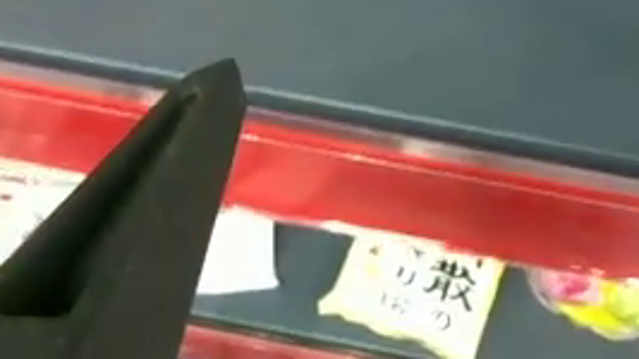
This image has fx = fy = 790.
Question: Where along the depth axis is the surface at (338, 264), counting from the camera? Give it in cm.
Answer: ~68.7 cm

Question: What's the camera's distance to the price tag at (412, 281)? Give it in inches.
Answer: ~25.5 in

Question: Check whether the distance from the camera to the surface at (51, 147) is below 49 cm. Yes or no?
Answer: yes

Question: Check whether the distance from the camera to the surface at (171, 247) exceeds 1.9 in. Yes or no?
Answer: yes

